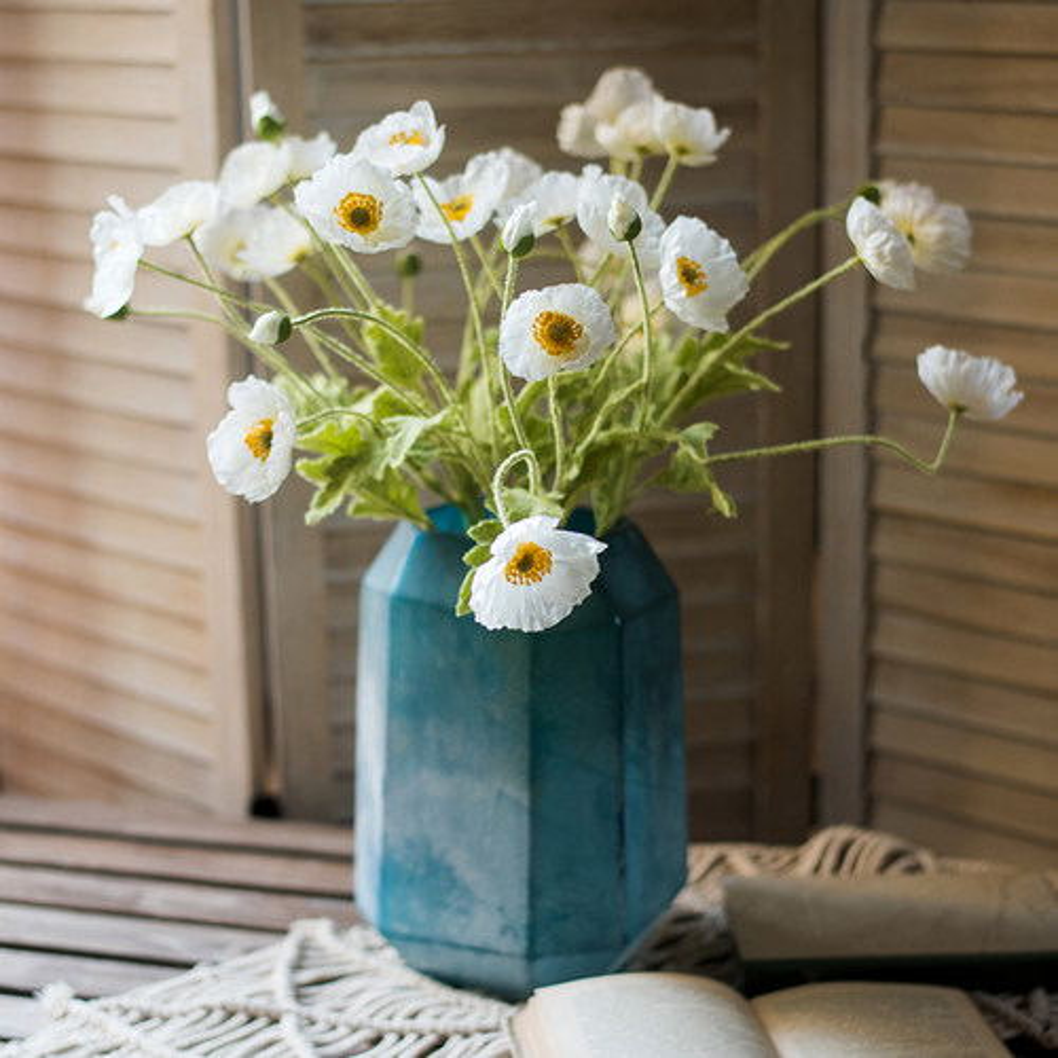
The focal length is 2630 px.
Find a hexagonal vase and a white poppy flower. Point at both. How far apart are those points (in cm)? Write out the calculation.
Hexagonal vase: pixel (517, 767), depth ≈ 151.3 cm
White poppy flower: pixel (534, 576), depth ≈ 134.6 cm
Difference in the image plane ≈ 11.3 cm
Depth difference = 151.3 − 134.6 = 16.7 cm
Distance = √(difference in the image plane² + depth difference²) = √(11.3² + 16.7²) = 20.2 cm
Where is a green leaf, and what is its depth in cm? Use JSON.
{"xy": [530, 504], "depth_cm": 142.9}
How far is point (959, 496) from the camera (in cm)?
189.0
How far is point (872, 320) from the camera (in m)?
1.914
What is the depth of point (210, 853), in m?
1.840
